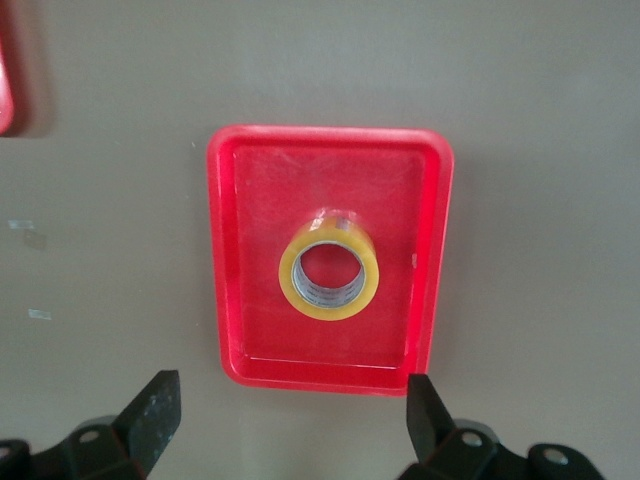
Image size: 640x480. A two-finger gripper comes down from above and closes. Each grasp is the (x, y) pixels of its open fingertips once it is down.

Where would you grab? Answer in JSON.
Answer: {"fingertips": [[275, 255], [308, 261]]}

